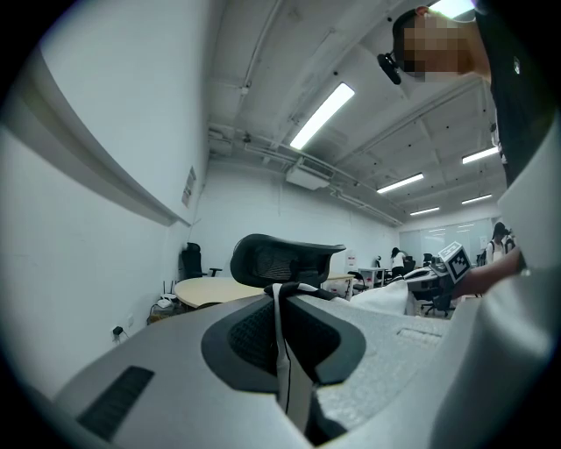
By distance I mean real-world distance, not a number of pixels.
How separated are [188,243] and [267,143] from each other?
242.5 centimetres

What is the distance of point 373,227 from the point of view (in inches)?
184.44

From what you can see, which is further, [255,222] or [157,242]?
[255,222]

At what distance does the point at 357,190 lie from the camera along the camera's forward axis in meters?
3.937

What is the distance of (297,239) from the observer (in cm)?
321.1

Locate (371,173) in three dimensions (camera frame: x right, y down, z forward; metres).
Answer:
(2.790, -1.644, 3.475)

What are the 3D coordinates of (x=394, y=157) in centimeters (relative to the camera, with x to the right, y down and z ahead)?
(301.1, -183.9, 265.5)

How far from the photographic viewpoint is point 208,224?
7.949ft

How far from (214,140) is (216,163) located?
585mm

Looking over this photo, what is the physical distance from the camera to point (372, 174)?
347.1 centimetres

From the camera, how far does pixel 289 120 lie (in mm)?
1774

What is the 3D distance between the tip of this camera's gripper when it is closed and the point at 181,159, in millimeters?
1845

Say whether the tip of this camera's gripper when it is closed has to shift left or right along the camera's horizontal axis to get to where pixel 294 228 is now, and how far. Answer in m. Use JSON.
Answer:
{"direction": "right", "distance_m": 0.315}

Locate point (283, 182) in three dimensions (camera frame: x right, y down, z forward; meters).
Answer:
(0.069, -1.110, 3.281)

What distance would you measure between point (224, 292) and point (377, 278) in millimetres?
5229

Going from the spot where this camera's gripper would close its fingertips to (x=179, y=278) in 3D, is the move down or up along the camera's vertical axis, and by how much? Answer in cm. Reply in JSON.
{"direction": "down", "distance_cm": 81.3}

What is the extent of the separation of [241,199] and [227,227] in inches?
26.88

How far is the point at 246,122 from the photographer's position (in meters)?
2.020

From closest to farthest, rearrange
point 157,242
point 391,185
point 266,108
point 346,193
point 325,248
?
point 325,248 → point 157,242 → point 266,108 → point 391,185 → point 346,193

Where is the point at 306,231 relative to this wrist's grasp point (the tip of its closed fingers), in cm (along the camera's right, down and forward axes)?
(64.4, 9.2, 323.4)

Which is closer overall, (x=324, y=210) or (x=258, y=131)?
(x=258, y=131)

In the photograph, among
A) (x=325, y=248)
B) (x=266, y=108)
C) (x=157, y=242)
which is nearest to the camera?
(x=325, y=248)

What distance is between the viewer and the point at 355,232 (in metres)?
4.140

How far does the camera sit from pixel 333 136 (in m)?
2.369

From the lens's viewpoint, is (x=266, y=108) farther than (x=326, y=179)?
No

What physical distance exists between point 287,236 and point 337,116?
106.35 inches

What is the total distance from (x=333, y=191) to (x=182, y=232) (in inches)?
140.23
